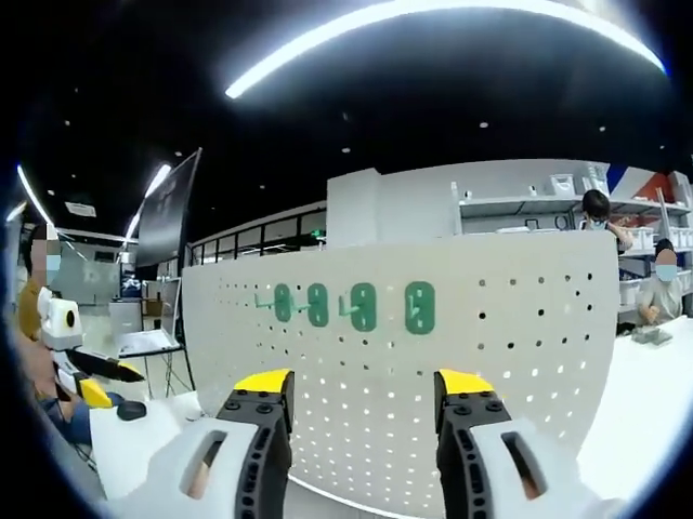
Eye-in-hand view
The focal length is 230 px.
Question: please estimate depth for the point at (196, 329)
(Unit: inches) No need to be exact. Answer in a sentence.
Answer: The camera is separated from the point at (196, 329) by 15 inches.

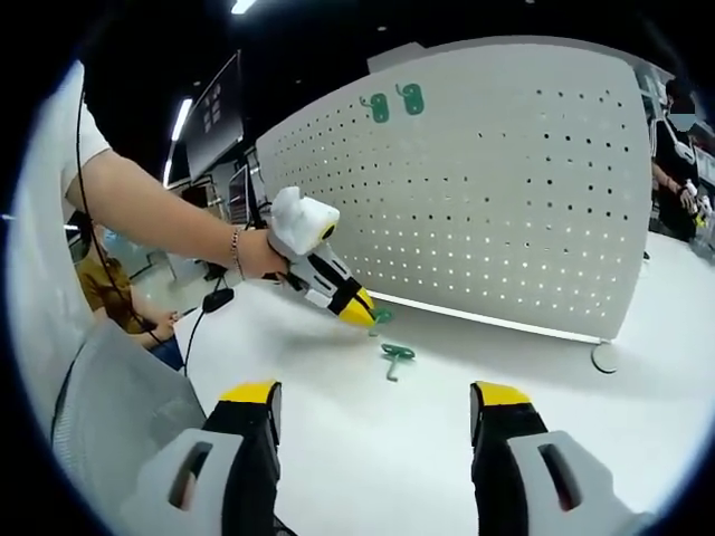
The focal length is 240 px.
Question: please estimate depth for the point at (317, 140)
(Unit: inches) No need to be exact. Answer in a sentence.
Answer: The camera is separated from the point at (317, 140) by 14 inches.

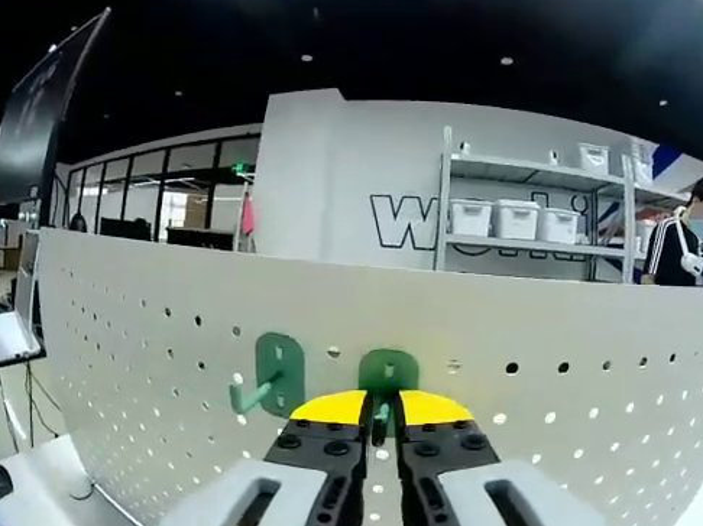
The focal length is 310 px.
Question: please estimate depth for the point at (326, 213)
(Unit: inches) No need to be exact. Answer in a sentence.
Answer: The camera is separated from the point at (326, 213) by 103 inches.

